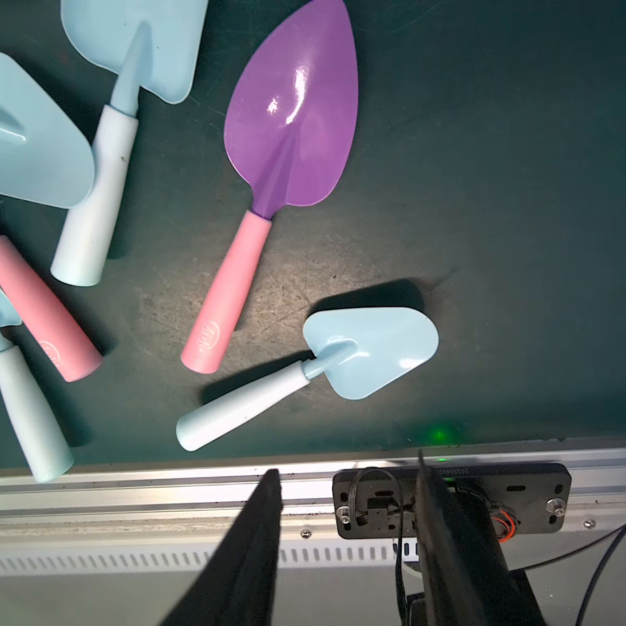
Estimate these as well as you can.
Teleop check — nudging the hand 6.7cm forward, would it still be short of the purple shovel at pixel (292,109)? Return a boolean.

true

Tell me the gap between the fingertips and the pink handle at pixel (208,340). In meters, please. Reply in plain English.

Straight-line range from the fingertips to the pink handle at pixel (208,340): 0.158m.

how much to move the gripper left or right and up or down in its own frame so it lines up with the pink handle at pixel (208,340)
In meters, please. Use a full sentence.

The alignment correction needed for the pink handle at pixel (208,340) in the gripper's own frame is 0.087m left and 0.036m down.

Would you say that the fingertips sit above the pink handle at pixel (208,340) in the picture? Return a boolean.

False.

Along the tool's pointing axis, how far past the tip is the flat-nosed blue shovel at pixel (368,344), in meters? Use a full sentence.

The forward offset of the flat-nosed blue shovel at pixel (368,344) from the gripper's fingertips along the gripper's pointing direction is 0.142m.

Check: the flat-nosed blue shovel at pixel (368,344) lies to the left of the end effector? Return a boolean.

false

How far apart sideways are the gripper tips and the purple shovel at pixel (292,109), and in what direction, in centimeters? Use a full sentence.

To be in line with the purple shovel at pixel (292,109), the fingertips should slide 3.1cm left.

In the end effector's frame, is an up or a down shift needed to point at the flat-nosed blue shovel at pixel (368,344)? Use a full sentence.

In gripper coordinates, pointing straight at the flat-nosed blue shovel at pixel (368,344) requires the gripper to move down.

